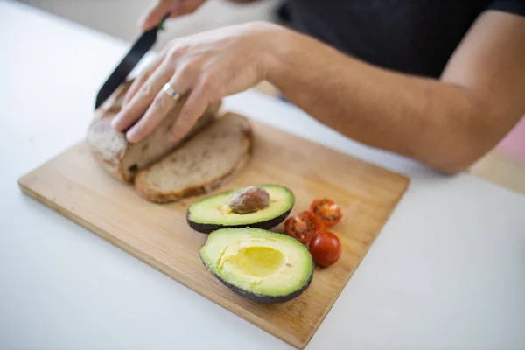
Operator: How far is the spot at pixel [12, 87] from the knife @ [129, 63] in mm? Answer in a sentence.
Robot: The distance separating the spot at pixel [12, 87] and the knife @ [129, 63] is roughly 174 millimeters.
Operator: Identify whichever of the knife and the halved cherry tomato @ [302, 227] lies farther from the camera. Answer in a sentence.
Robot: As for the knife and the halved cherry tomato @ [302, 227], the farther away is the knife.
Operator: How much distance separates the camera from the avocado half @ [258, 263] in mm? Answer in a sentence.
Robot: The distance from the camera to the avocado half @ [258, 263] is 620 millimeters.
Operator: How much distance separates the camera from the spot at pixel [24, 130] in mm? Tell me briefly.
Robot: The spot at pixel [24, 130] sits 811 millimeters from the camera.
